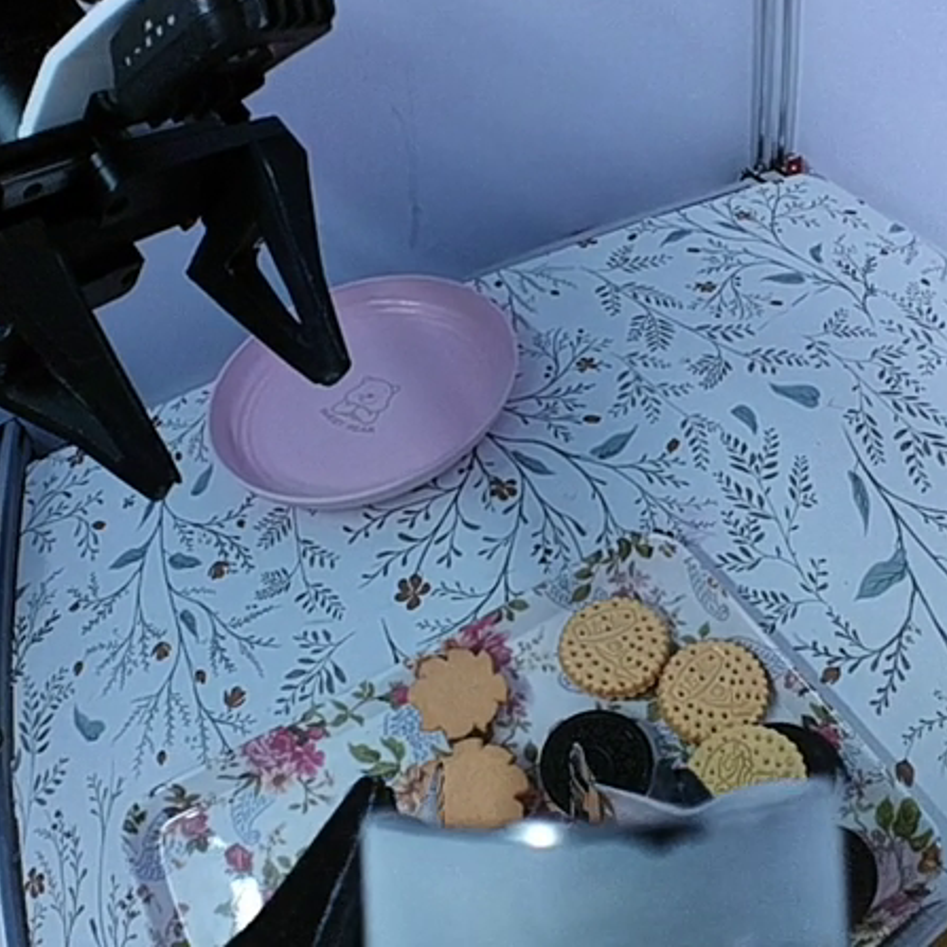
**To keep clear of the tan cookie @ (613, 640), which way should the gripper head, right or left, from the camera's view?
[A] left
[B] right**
A

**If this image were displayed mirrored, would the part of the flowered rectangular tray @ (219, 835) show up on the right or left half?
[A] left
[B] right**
B

